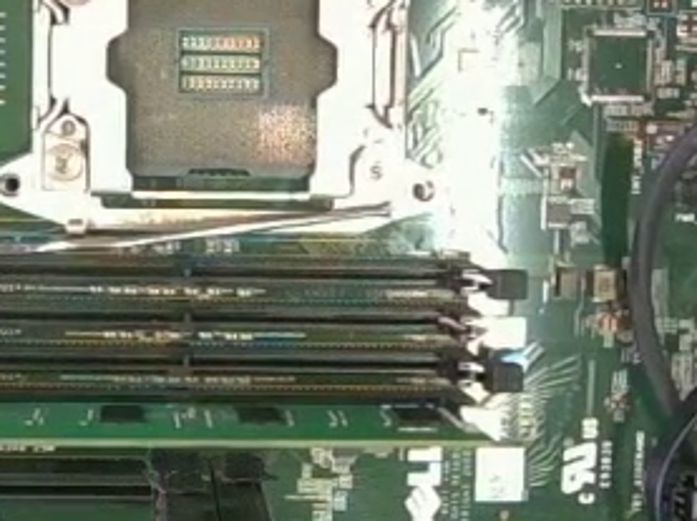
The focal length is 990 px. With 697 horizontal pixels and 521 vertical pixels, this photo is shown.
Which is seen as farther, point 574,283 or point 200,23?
point 574,283

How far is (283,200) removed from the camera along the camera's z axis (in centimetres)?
22.6

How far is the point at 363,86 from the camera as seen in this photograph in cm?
22.5

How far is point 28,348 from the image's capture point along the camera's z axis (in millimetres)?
219

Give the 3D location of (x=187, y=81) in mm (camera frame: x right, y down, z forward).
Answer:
(-36, -40, 218)

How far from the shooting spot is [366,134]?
0.745 feet

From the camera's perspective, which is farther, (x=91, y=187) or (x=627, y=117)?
(x=627, y=117)

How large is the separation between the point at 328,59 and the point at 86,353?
0.087 m

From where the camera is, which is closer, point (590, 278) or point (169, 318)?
point (169, 318)

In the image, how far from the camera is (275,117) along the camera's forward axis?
0.733 feet

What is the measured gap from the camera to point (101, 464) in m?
0.226

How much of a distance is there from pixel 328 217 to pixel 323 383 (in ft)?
0.126

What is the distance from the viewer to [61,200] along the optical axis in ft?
0.710

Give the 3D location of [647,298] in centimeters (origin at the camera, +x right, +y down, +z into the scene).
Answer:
(6.7, 0.8, 24.3)

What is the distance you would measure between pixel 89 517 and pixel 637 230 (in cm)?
14.2

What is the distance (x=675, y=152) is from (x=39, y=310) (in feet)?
0.477

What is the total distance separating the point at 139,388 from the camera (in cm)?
22.6
